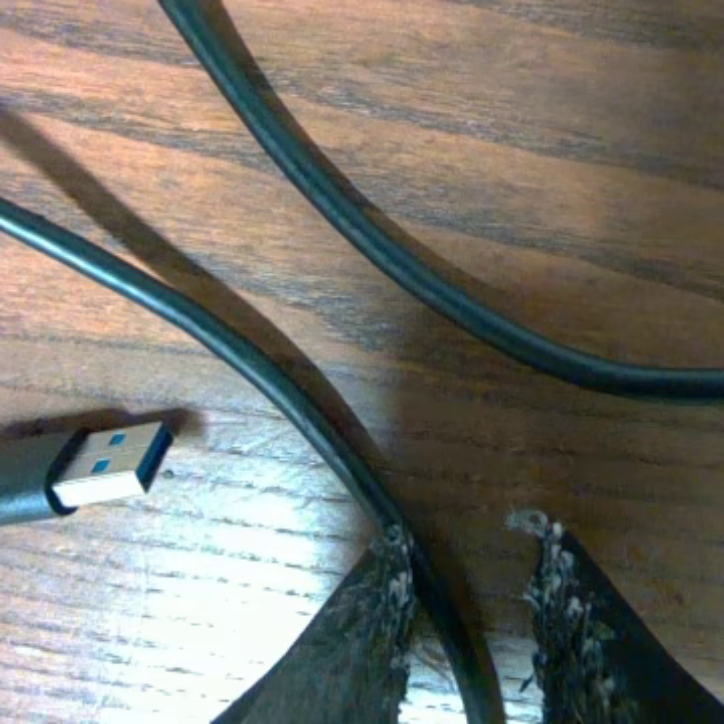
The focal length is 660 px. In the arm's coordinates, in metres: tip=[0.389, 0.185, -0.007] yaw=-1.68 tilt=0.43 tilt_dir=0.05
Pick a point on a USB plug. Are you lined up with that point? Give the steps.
USB plug: at (53, 479)
Going straight down, the gripper lands at: (460, 592)
Offset right in the picture ≈ -0.058 m
Offset up in the picture ≈ 0.017 m
Picture right, in the arm's axes = (cos(yaw), sin(yaw)) = (cos(-1.68), sin(-1.68)) = (-0.109, -0.994)
Picture up, in the arm's axes = (-sin(yaw), cos(yaw)) = (0.994, -0.109)
Move = offset right * picture right + offset up * picture up = -0.058 * (-0.109, -0.994) + 0.017 * (0.994, -0.109) = (0.023, 0.056) m
New position = tip + move = (0.389, 0.185) + (0.023, 0.056) = (0.412, 0.241) m
Distance to move = sqrt(0.023^2 + 0.056^2) = 0.061 m
Lined up (within 0.02 m)? 0.061 >= 0.02, so no
